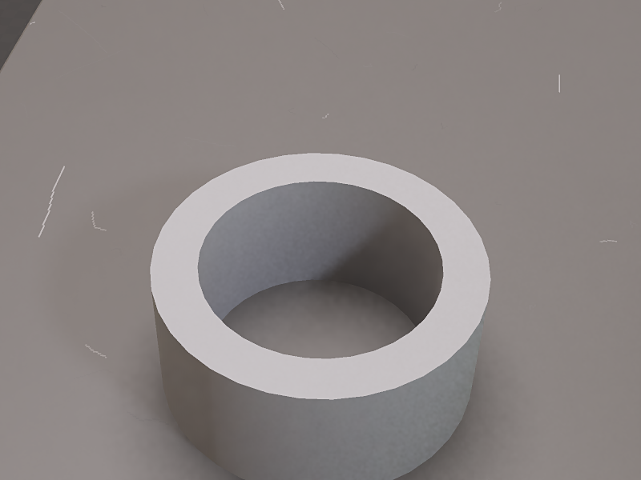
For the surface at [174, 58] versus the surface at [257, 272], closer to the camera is the surface at [257, 272].
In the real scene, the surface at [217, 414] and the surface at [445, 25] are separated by 0.262m, point to point.
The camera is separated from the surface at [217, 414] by 0.336m.
